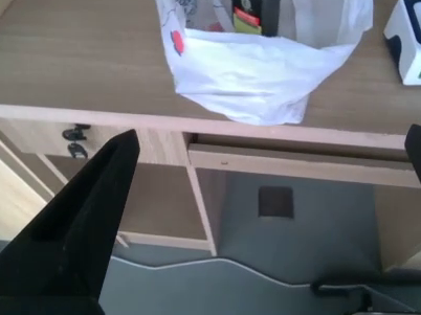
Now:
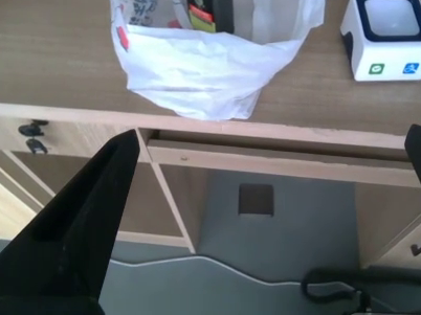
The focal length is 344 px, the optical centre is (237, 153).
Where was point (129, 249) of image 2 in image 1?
[150, 252]
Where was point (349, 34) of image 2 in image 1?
[396, 37]
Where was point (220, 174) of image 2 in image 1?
[239, 176]
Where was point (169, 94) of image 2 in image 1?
[222, 99]
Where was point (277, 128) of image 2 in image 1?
[328, 133]
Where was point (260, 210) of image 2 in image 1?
[280, 213]
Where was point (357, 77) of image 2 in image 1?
[406, 82]
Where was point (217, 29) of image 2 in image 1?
[265, 33]
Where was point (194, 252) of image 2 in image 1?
[215, 255]
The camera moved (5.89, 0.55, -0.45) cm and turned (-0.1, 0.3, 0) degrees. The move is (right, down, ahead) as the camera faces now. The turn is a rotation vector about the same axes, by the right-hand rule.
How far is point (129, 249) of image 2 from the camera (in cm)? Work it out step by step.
In image 1: (150, 252)
Lens distortion: small
Corrected for the turn = (150, 252) rotated by (0.1, -0.3, 0) degrees = (148, 251)
Parallax in x = 148 - 129 = 19 px
Pixels from centre = 148 - 237 = -89 px
Depth = (focal length * move right - pixels from centre * move ahead) / parallax = (344 * 5.89 - (-89) * (-0.45)) / 19 = (2026.16 - 40.05) / 19 = 1986.11 / 19 = 104.5 cm
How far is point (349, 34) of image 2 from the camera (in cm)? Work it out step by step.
In image 1: (396, 37)
Lens distortion: small
Corrected for the turn = (396, 37) rotated by (0.1, -0.3, 0) degrees = (394, 37)
Parallax in x = 394 - 349 = 45 px
Pixels from centre = 394 - 237 = 157 px
Depth = (focal length * move right - pixels from centre * move ahead) / parallax = (344 * 5.89 - 157 * (-0.45)) / 45 = (2026.16 - (-70.65)) / 45 = 2096.81 / 45 = 46.6 cm
